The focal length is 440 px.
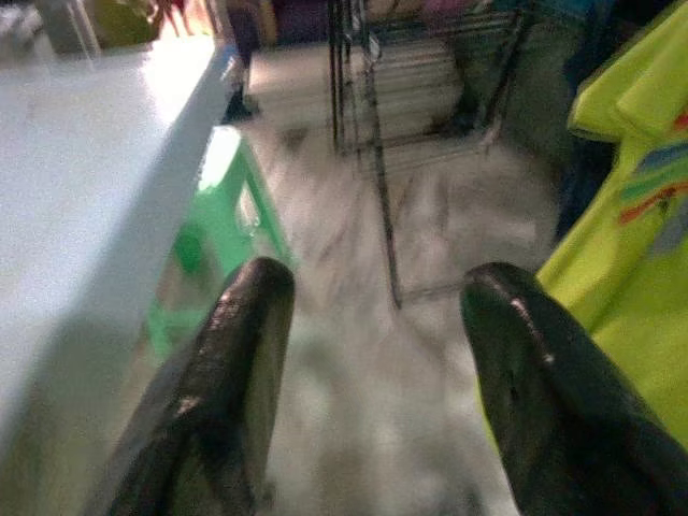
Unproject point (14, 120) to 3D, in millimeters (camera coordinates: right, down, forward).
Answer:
(-226, -92, 292)

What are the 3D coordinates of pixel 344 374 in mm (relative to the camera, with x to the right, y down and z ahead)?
(-11, 251, 943)

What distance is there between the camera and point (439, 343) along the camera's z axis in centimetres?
98.9

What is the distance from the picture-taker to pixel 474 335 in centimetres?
9.7

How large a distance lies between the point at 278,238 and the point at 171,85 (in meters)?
0.787

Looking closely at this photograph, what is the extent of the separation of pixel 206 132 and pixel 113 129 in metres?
0.061

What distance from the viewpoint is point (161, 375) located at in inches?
2.55

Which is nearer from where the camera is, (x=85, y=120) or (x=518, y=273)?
(x=518, y=273)

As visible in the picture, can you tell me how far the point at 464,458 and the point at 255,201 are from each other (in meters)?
0.699

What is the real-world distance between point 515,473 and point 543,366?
2.3 centimetres

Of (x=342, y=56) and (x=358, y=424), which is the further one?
(x=342, y=56)

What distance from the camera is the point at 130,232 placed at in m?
0.206

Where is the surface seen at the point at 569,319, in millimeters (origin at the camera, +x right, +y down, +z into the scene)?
(37, 11, 74)

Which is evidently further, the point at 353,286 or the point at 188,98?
the point at 353,286

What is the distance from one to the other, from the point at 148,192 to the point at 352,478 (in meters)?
0.732

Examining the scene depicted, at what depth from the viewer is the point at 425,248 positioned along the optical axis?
1.214m

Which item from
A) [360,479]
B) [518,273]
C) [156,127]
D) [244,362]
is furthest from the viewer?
[360,479]

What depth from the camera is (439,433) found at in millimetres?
849

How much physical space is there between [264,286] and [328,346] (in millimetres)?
933

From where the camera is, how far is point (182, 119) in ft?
0.931

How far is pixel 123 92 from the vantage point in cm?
31.9

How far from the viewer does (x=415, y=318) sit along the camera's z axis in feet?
3.418

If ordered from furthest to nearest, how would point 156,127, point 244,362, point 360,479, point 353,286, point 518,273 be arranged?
1. point 353,286
2. point 360,479
3. point 156,127
4. point 518,273
5. point 244,362
